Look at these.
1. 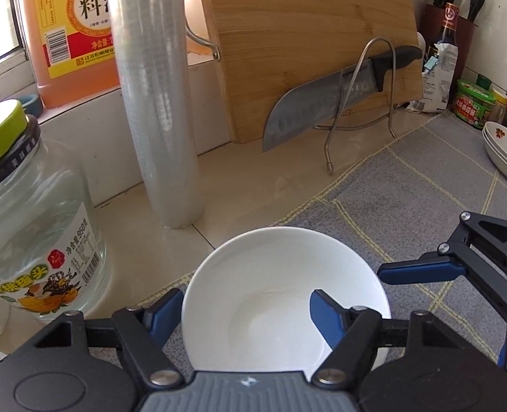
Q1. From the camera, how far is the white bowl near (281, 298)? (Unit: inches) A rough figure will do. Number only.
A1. 7

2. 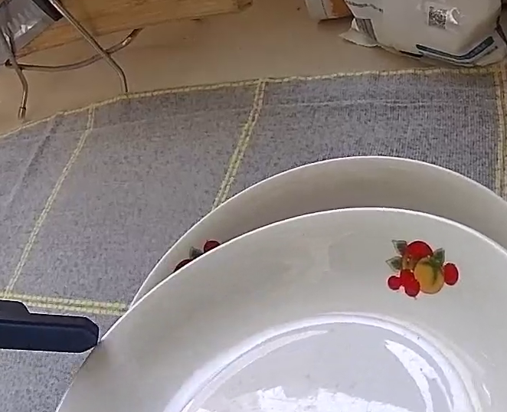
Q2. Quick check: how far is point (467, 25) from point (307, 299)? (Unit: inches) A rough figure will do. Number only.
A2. 7

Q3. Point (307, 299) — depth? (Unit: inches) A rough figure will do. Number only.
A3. 7

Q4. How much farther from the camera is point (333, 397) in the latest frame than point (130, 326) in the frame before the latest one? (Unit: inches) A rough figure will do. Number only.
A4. 3

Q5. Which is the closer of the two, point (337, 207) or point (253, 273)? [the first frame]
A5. point (253, 273)

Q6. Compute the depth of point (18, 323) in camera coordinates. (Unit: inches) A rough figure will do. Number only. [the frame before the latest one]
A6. 6

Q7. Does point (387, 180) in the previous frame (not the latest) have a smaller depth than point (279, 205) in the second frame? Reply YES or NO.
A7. NO

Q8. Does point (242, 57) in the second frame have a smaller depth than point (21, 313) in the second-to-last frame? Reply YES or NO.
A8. NO

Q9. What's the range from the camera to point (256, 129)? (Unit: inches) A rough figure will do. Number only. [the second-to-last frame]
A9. 9

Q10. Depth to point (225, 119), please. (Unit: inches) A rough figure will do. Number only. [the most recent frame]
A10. 14

